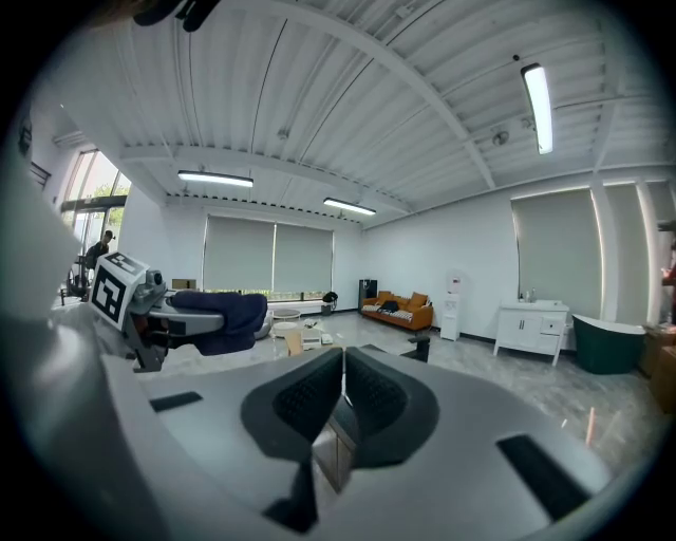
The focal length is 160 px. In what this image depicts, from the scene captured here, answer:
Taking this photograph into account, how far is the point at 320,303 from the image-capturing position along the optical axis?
14.345 feet

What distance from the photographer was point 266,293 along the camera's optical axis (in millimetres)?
3796

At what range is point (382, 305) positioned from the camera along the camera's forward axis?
3.61 meters

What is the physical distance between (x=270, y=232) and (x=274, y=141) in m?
2.53

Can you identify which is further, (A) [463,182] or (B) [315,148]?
(A) [463,182]

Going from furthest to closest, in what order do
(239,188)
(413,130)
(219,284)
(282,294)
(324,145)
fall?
(282,294) > (219,284) > (239,188) > (324,145) > (413,130)

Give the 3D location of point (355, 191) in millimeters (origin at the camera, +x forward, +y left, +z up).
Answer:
(2649, -169, 1361)

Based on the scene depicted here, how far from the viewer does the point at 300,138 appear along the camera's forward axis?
1598mm

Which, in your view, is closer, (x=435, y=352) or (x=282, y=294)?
(x=435, y=352)

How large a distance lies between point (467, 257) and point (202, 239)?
18.336ft

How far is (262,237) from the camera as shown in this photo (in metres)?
3.70

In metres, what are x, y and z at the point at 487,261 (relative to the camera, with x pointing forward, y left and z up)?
(2.250, -2.476, 0.130)

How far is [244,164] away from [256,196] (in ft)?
4.58

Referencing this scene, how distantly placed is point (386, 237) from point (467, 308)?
266.3cm

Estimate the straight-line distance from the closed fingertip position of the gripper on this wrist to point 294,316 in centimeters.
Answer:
291.3

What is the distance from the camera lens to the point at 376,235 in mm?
4586

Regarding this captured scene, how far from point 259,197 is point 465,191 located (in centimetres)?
415.6

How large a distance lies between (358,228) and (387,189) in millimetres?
2190

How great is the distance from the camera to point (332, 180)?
239.7 cm

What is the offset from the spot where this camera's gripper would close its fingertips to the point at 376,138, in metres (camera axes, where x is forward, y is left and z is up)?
(1.503, -0.380, 1.636)

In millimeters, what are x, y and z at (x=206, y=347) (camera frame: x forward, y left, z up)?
(162, 188, -106)

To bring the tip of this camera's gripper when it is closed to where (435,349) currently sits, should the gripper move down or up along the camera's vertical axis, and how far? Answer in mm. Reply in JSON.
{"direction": "down", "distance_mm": 1228}

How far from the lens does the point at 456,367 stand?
162.3 cm

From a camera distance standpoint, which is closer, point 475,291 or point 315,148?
point 315,148

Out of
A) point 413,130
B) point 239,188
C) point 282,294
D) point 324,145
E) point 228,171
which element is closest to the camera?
point 413,130

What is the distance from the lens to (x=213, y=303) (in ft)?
0.59

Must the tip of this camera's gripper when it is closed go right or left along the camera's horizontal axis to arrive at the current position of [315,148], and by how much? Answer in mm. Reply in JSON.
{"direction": "left", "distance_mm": 393}
